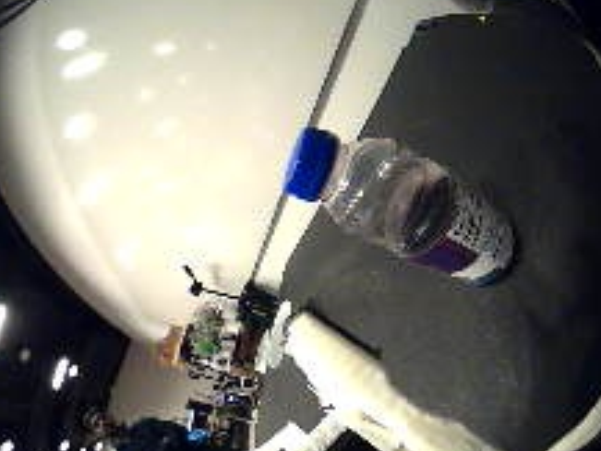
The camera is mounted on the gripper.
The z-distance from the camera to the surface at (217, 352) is 1.317 metres.
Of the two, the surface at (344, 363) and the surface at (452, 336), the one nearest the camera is the surface at (452, 336).
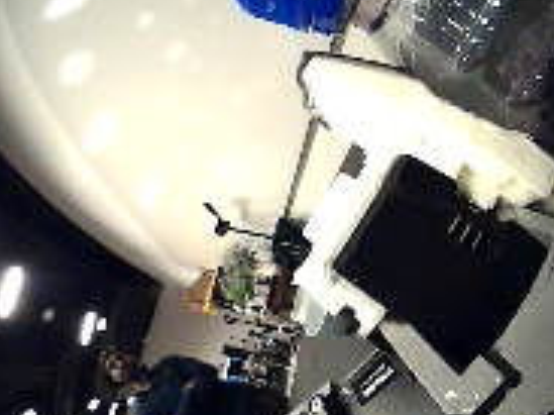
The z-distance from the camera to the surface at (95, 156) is 1.179 metres.
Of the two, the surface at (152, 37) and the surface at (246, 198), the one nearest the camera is the surface at (152, 37).
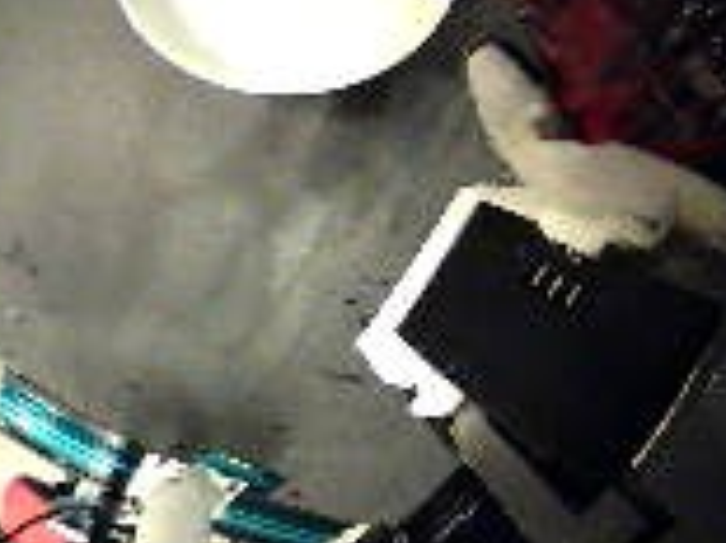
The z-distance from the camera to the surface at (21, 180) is 0.192 metres.
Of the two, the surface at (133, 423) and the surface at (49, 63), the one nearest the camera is the surface at (49, 63).
